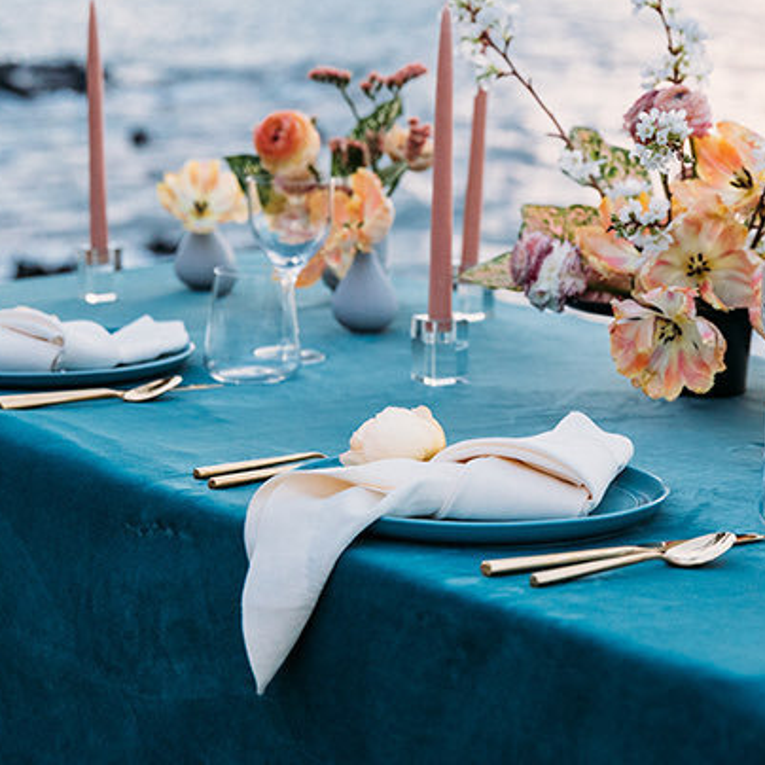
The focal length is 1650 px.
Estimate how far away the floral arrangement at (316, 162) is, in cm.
221.1
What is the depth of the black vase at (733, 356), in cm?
185.9
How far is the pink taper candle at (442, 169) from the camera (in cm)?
190.2
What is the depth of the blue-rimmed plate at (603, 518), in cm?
129.4
